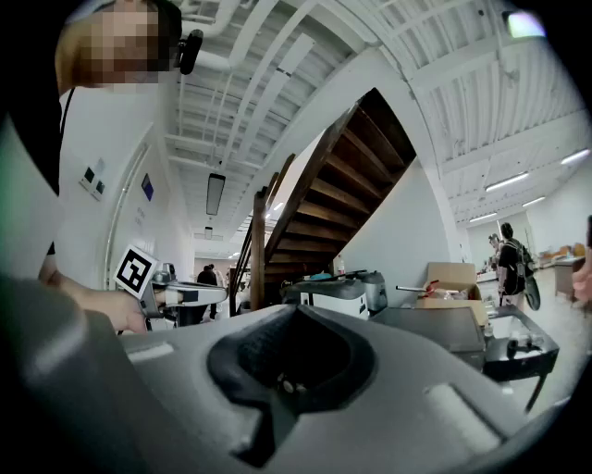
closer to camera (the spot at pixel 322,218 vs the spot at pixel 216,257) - the spot at pixel 322,218
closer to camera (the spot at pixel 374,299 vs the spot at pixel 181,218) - the spot at pixel 374,299
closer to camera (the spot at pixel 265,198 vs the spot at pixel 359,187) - the spot at pixel 359,187
